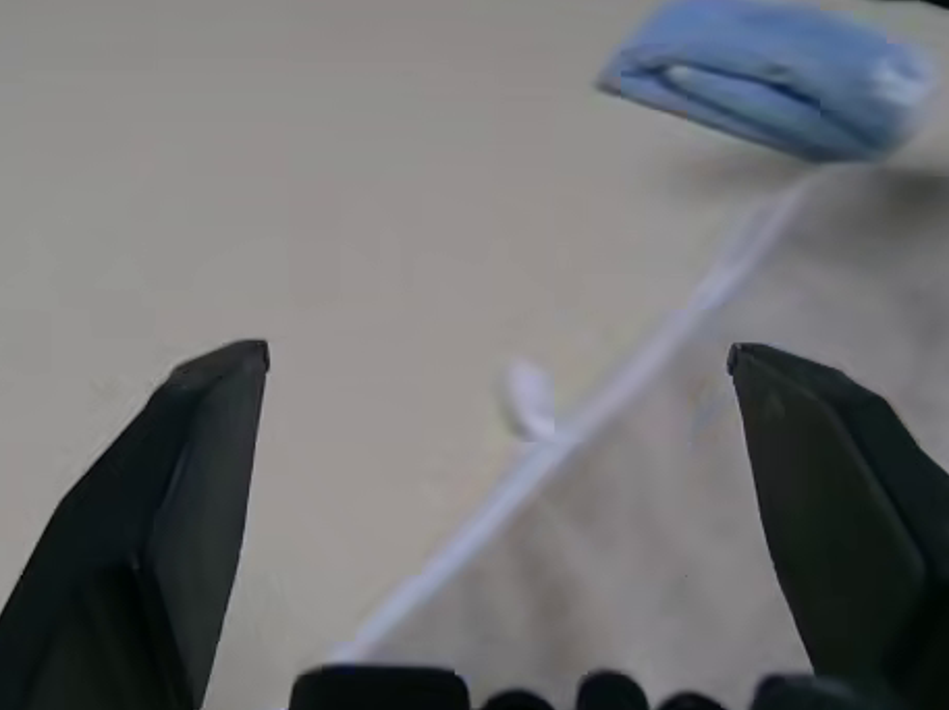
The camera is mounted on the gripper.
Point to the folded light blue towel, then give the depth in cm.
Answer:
<773, 71>, 50 centimeters
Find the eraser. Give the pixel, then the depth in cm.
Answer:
not in the image
